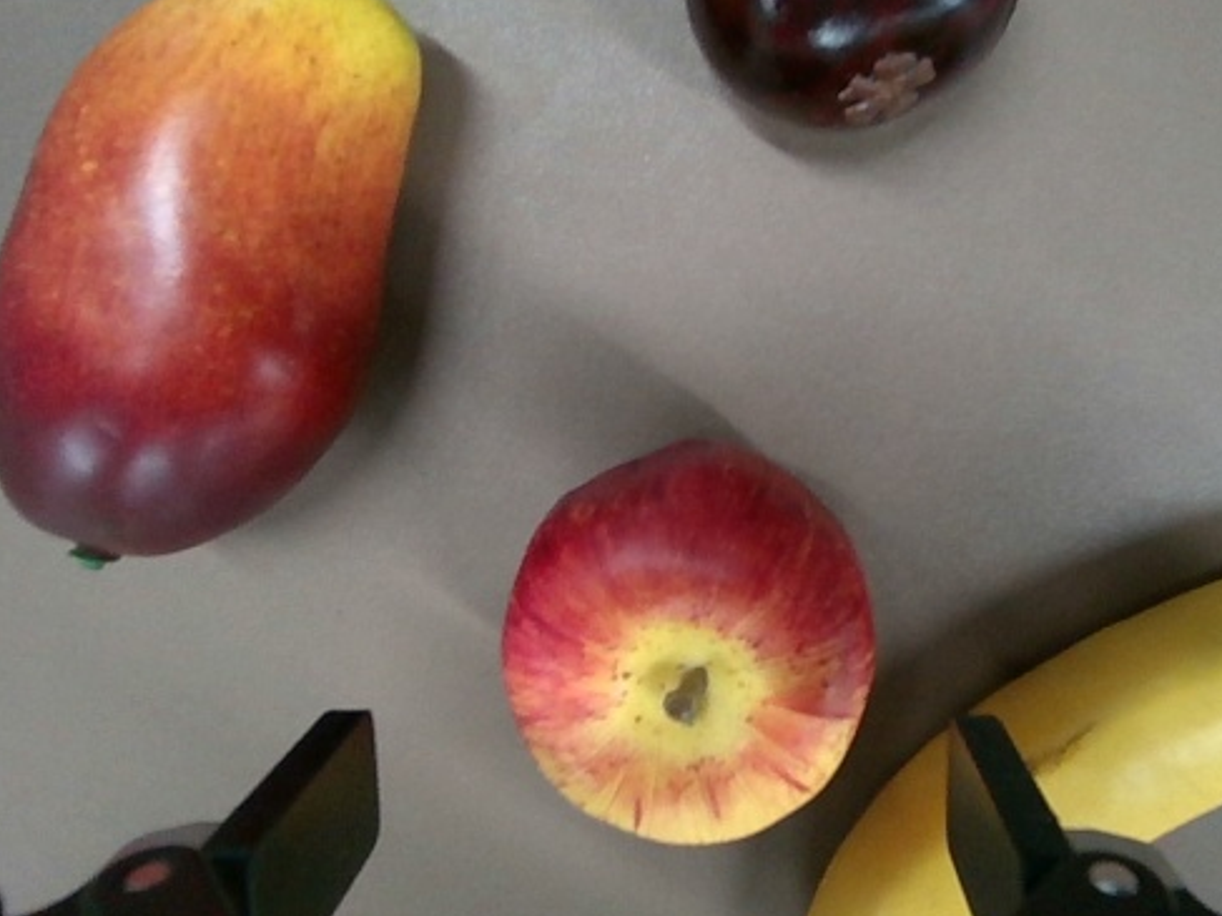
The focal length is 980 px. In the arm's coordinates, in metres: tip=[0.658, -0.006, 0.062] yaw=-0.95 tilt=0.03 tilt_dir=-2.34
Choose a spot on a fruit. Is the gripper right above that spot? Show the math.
Fruit: pixel (691, 646)
Going straight down, the gripper lands at: (663, 755)
Offset right in the picture ~ 0.005 m
Offset up in the picture ~ 0.020 m
Picture right, in the arm's axes = (cos(yaw), sin(yaw)) = (cos(-0.95), sin(-0.95)) = (0.582, -0.813)
Picture up, in the arm's axes = (-sin(yaw), cos(yaw)) = (0.813, 0.582)
Move = offset right * picture right + offset up * picture up = 0.005 * (0.582, -0.813) + 0.020 * (0.813, 0.582) = (0.019, 0.008) m
Target = tip + move = (0.658, -0.006) + (0.019, 0.008) = (0.677, 0.002) m
Length of the move = sqrt(0.019**2 + 0.008**2) = 0.021 m
Lined up (within 0.02 m)? 0.021 >= 0.02, so no
